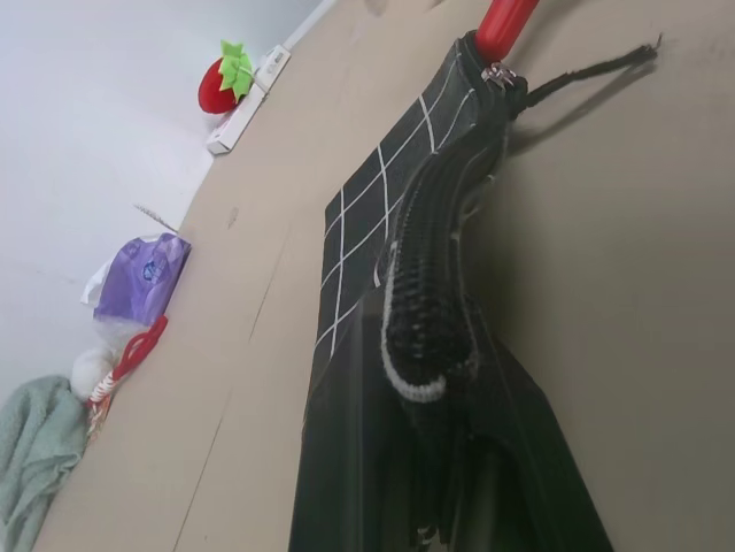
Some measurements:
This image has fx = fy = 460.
If I'm looking through this camera, how far away is the spot at [463, 323]?
A) 6.2 cm B) 13.4 cm
Answer: A
From this vantage point, how far off is the spot at [329, 220]?
A) 11.7 cm B) 5.4 cm C) 25.5 cm
Answer: C
Work out how far the spot at [346, 151] is from the camera's viewpoint.
A) 31.7 cm B) 80.9 cm C) 50.7 cm
Answer: A
What distance separates the spot at [231, 446] from the camera?
A) 14.0 cm B) 23.5 cm C) 39.7 cm D) 66.8 cm
Answer: B
So which is further, the spot at [588, 92] or the spot at [239, 411]?
A) the spot at [239, 411] B) the spot at [588, 92]
Answer: A
I want to know how far the spot at [175, 129] is from the camera.
A) 71.9 cm B) 22.9 cm C) 40.6 cm
Answer: A
